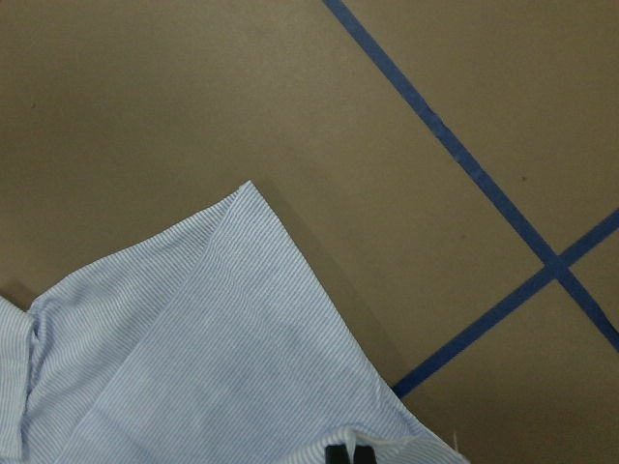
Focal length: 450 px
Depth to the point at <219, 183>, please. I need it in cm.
About 31.4 cm.

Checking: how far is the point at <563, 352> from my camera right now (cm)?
About 28.9 cm.

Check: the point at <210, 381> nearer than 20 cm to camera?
No.

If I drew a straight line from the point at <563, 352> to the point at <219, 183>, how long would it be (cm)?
About 25.5 cm.

